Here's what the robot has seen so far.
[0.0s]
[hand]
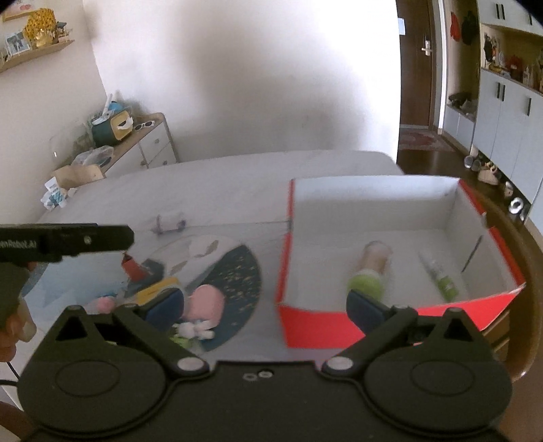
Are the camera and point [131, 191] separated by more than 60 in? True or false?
false
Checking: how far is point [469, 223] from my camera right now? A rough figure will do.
Point [469, 223] lies at roughly 11 in from the camera.
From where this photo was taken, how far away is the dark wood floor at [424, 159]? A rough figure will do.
The camera sees the dark wood floor at [424, 159] at a depth of 76 in.
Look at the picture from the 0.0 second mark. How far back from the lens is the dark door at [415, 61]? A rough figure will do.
From where the picture was taken, the dark door at [415, 61] is about 74 in away.
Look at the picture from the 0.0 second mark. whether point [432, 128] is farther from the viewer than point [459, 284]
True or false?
true
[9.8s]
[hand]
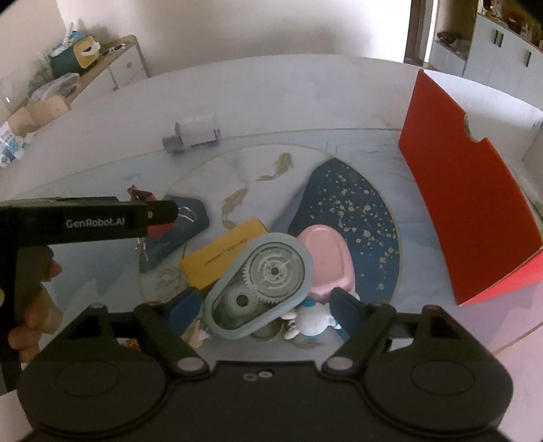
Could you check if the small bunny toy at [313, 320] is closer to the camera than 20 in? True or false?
true
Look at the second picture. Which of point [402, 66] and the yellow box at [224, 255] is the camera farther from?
Between the yellow box at [224, 255] and point [402, 66], the one that lies farther from the camera is point [402, 66].
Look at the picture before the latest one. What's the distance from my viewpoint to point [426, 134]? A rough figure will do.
The picture puts point [426, 134] at a depth of 90 in.
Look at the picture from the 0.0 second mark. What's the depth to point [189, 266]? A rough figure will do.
Point [189, 266] is at a depth of 16 in.
